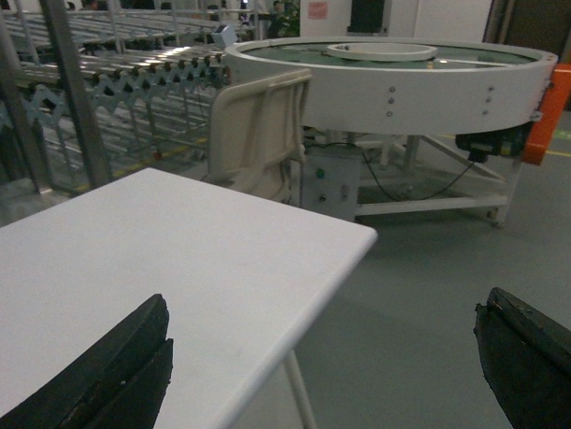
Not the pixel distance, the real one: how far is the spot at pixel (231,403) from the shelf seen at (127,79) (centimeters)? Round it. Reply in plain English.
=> Measured point to point, the spot at pixel (231,403) and the shelf seen at (127,79) are 174 cm apart.
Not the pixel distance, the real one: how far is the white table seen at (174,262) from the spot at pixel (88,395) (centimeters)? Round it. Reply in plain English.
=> Measured point to point, the white table seen at (174,262) and the spot at pixel (88,395) are 45 cm apart.
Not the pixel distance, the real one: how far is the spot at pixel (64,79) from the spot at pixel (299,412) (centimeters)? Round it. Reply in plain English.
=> Measured point to point, the spot at pixel (64,79) and the spot at pixel (299,412) are 93 cm apart.
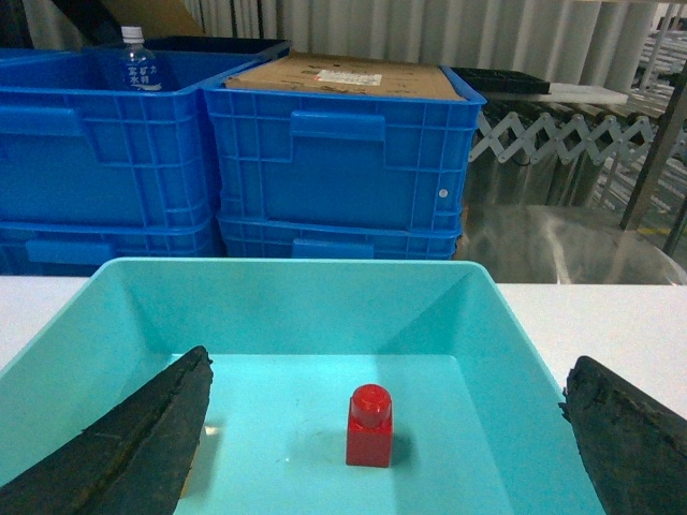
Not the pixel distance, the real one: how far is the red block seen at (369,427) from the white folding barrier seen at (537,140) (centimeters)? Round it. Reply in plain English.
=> Measured point to point, the red block seen at (369,427) and the white folding barrier seen at (537,140) are 120 cm apart.
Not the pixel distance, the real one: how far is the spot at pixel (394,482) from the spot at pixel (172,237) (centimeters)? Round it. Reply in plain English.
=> Measured point to point, the spot at pixel (394,482) and the spot at pixel (172,237) are 38 cm apart.
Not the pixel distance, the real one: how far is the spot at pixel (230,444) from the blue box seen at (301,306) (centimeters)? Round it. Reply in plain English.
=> Measured point to point, the spot at pixel (230,444) and the blue box seen at (301,306) are 12 cm apart.
